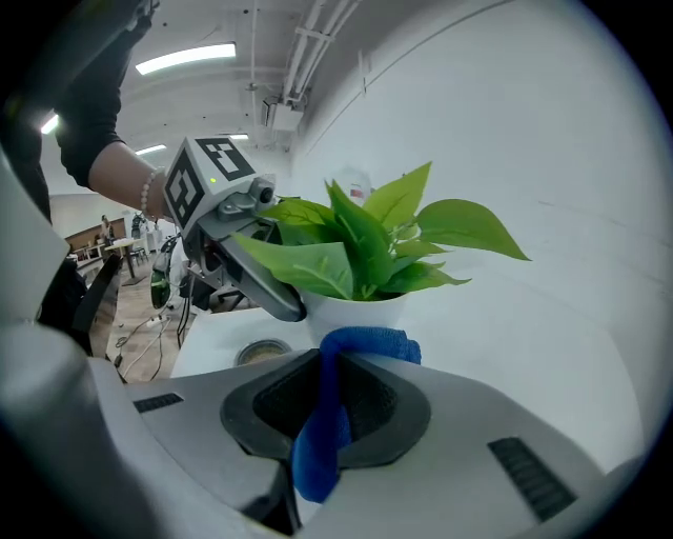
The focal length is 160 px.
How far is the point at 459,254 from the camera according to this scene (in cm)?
65.1

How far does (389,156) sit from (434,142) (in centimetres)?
38.4

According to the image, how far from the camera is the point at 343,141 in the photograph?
5.005 ft

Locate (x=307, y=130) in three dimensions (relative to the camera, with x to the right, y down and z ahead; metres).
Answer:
(-0.594, -3.007, 2.771)

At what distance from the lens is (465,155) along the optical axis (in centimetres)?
51.7

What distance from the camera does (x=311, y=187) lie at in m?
2.821

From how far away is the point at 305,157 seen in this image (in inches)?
120.40

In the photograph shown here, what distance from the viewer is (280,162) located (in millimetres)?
4688

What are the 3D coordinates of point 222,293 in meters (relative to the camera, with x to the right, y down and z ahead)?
(-1.286, 0.272, 1.591)

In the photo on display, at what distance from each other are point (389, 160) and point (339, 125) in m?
1.176

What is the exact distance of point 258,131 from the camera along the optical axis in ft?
10.616

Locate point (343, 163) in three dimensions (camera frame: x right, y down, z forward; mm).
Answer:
(93, -1190, 1604)

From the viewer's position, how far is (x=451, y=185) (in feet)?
2.050

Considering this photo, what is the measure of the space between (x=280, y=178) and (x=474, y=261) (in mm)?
5867

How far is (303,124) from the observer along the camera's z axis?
301.4 cm

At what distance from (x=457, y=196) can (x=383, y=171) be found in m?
0.634
